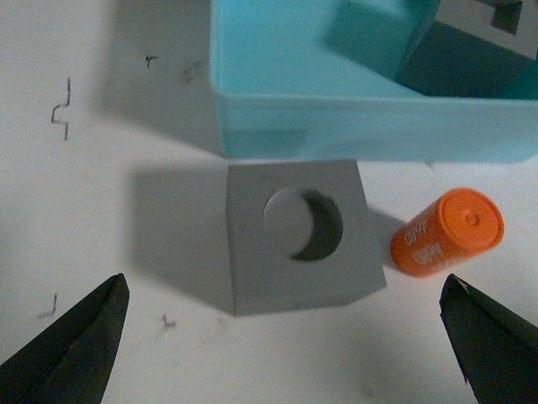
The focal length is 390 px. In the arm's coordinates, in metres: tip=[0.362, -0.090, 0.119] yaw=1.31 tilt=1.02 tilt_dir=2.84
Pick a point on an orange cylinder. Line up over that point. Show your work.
Orange cylinder: at (462, 226)
Spot straight below the gripper: (227, 360)
Gap right in the picture ≈ 0.147 m
Gap up in the picture ≈ 0.075 m
Picture right, in the arm's axes = (cos(yaw), sin(yaw)) = (cos(1.31), sin(1.31)) = (0.258, 0.966)
Picture up, in the arm's axes = (-sin(yaw), cos(yaw)) = (-0.966, 0.258)
Move = gap right * picture right + gap up * picture up = 0.147 * (0.258, 0.966) + 0.075 * (-0.966, 0.258) = (-0.035, 0.161) m
New position = tip + move = (0.362, -0.090) + (-0.035, 0.161) = (0.327, 0.071) m
Length of the move = sqrt((-0.035)^2 + 0.161^2) = 0.165 m
Lined up to begin with (within 0.02 m)? 0.165 >= 0.02, so no
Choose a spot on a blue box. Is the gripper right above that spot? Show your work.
Blue box: at (312, 34)
Spot straight below the gripper: (227, 360)
Gap right in the picture ≈ 0.080 m
Gap up in the picture ≈ 0.328 m
Picture right, in the arm's axes = (cos(yaw), sin(yaw)) = (cos(1.31), sin(1.31)) = (0.258, 0.966)
Picture up, in the arm's axes = (-sin(yaw), cos(yaw)) = (-0.966, 0.258)
Move = gap right * picture right + gap up * picture up = 0.080 * (0.258, 0.966) + 0.328 * (-0.966, 0.258) = (-0.296, 0.162) m
New position = tip + move = (0.362, -0.090) + (-0.296, 0.162) = (0.066, 0.072) m
Length of the move = sqrt((-0.296)^2 + 0.162^2) = 0.337 m
Lined up (within 0.02 m)? 0.337 >= 0.02, so no
